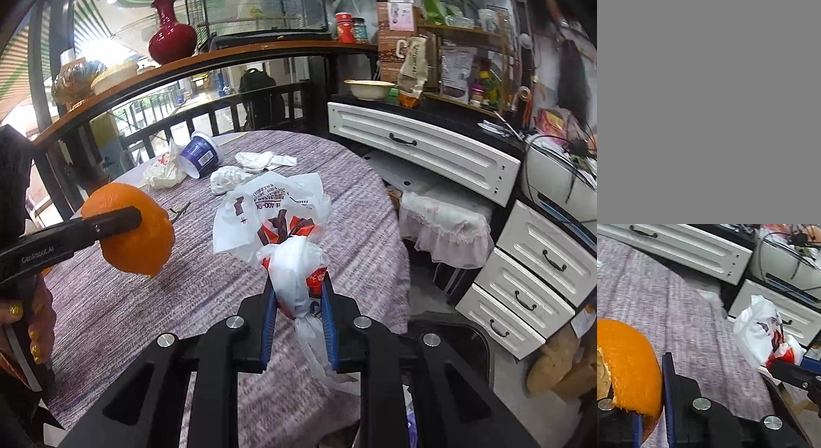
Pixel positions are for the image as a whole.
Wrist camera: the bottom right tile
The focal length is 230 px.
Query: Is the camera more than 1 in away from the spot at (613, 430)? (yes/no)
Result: Yes.
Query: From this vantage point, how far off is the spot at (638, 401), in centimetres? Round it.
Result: 8 cm.
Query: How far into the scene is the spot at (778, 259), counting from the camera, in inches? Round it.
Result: 30 in.
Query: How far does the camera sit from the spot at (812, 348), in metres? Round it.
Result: 1.24 m.
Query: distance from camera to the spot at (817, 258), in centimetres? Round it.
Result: 81 cm.
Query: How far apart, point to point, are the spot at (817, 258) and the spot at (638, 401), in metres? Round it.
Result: 0.91 m.
